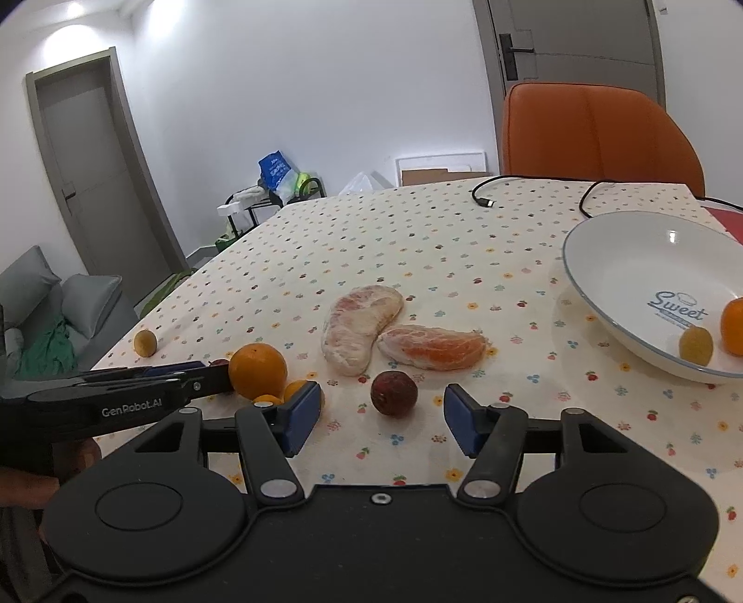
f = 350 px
The white plate sits 0.24 m from the camera.
The dark red fruit is approximately 0.03 m in width.
